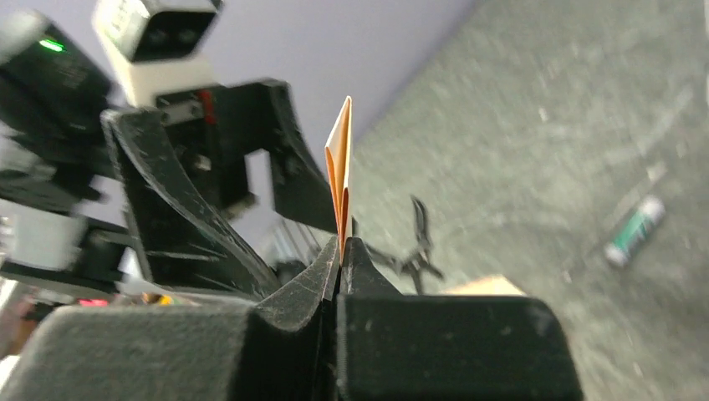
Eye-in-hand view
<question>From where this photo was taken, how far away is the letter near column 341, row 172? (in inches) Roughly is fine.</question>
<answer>The distance between the lens and the letter near column 341, row 172 is 6 inches.</answer>
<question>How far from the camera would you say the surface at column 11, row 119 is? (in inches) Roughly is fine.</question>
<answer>The distance between the lens and the surface at column 11, row 119 is 9 inches.</answer>
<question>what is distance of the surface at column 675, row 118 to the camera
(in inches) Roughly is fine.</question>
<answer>Looking through the camera, the surface at column 675, row 118 is about 18 inches away.</answer>
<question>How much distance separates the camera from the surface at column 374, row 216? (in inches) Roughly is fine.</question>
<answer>The surface at column 374, row 216 appears at a camera distance of 28 inches.</answer>
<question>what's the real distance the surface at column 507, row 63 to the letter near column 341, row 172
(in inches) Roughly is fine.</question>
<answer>The straight-line distance between the surface at column 507, row 63 and the letter near column 341, row 172 is 25 inches.</answer>
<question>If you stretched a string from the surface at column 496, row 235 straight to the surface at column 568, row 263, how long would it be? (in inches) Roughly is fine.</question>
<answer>From the surface at column 496, row 235 to the surface at column 568, row 263 it is 4 inches.</answer>
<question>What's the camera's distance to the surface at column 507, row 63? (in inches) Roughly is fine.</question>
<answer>Relative to the camera, the surface at column 507, row 63 sits at a depth of 26 inches.</answer>
